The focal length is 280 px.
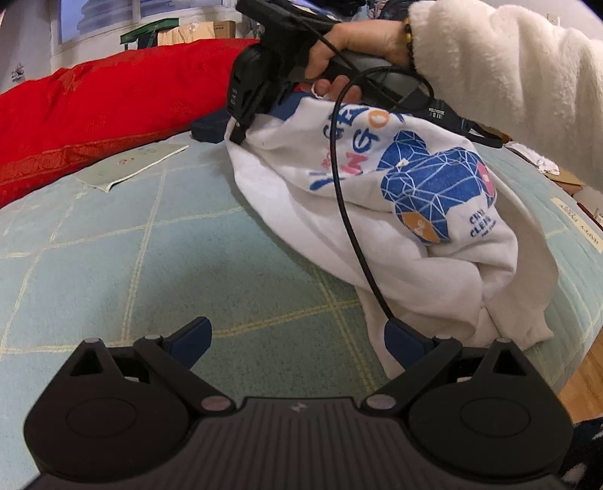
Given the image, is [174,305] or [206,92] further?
[206,92]

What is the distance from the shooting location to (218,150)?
0.447 metres

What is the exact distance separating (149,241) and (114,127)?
1.224 feet

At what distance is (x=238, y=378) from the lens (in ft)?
0.526

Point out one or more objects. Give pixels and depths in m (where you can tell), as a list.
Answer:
- white sweatshirt (396, 241)
- pale green checked bed cover (151, 264): 0.233 m

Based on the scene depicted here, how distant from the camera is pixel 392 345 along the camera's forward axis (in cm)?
12.1

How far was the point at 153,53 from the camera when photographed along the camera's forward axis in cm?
55.4

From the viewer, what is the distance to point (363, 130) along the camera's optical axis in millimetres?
195

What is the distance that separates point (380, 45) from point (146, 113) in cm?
50.0

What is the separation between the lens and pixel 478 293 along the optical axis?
0.497 ft

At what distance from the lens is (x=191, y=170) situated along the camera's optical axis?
0.387 meters

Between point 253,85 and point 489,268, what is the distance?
0.255 metres

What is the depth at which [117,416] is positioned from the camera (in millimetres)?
47

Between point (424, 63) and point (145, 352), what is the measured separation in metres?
0.259

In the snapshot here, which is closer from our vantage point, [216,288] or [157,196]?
[216,288]

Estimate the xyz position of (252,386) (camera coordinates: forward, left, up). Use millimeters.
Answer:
(158, 29, -80)

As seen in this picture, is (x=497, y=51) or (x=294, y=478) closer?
(x=294, y=478)

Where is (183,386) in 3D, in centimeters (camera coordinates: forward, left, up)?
(6.5, 3.1, -3.5)
